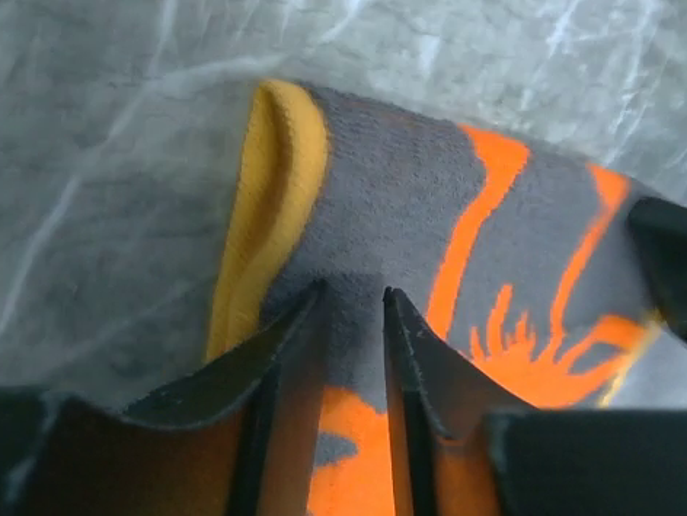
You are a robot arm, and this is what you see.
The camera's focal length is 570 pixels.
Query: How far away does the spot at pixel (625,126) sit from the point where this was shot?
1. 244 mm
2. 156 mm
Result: 1
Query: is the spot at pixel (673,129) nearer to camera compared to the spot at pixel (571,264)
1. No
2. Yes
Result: 1
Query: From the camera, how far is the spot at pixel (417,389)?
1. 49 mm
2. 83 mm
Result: 2
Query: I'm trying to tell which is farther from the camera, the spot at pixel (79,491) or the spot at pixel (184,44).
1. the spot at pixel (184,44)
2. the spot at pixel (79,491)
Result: 1
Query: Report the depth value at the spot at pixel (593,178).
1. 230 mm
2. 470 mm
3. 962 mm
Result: 1
